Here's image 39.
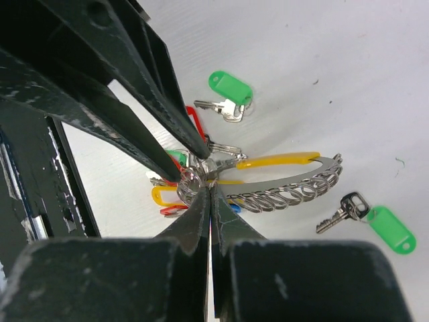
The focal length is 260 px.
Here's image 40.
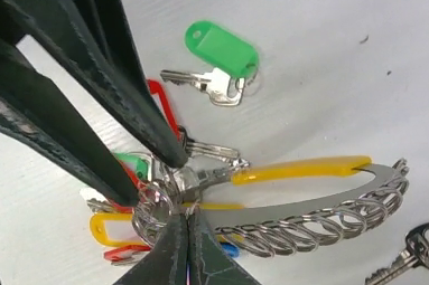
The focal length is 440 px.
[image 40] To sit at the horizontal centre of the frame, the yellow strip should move left.
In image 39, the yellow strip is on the right.
